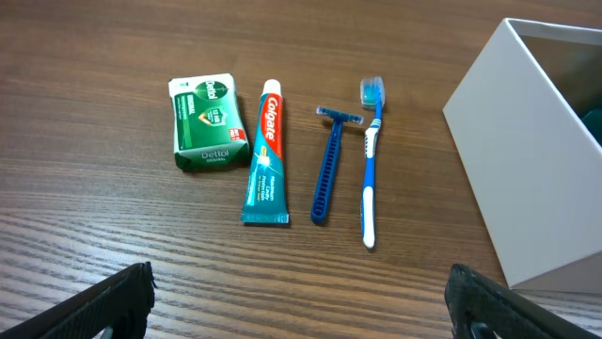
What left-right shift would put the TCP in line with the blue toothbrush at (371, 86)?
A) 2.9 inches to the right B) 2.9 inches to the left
A)

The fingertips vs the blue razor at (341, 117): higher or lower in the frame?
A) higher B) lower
B)

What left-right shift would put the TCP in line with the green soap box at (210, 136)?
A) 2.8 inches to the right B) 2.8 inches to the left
B)

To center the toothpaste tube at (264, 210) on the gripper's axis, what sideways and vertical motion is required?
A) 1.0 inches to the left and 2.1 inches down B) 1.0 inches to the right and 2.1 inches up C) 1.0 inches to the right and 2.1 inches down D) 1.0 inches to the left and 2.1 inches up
A)

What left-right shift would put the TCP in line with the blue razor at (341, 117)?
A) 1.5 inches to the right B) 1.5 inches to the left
A)

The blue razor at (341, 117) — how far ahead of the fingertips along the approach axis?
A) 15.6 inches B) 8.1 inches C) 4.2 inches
B)

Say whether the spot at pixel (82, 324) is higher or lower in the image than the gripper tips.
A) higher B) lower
B)

